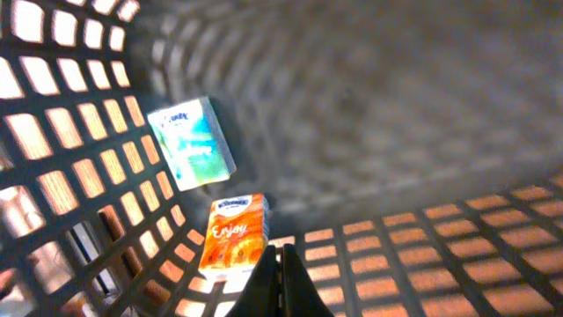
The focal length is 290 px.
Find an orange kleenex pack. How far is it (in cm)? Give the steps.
Pixel: (237, 228)
Edges: (228, 278), (245, 195)
Size in the image = sqrt((245 - 228)^2 + (278 - 195)^2) = 85 px
True size ≈ 7.5 cm
Depth = focal length * true size / size in the image = 290 * 7.5 / 85 = 25.6 cm
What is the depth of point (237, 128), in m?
0.26
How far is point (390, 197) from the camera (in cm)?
25.5
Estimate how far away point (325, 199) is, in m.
0.27
